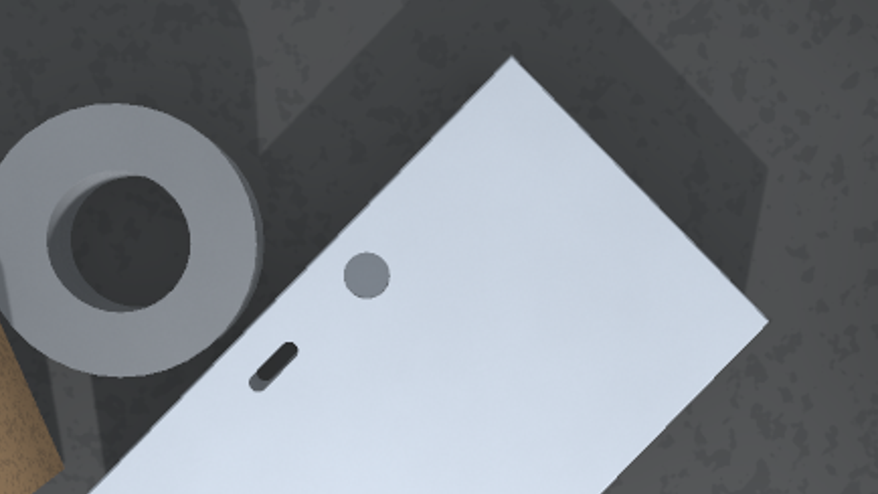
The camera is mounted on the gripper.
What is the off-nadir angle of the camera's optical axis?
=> Roughly 5 degrees.
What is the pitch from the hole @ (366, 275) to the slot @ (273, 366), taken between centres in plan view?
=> Roughly 3.0 cm.
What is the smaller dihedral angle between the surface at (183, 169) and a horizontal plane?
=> Roughly 0 degrees.
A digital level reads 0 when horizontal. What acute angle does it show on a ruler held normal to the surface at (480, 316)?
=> Roughly 90 degrees.
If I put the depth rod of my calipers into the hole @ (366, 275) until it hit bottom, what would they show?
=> Roughly 0.6 cm.
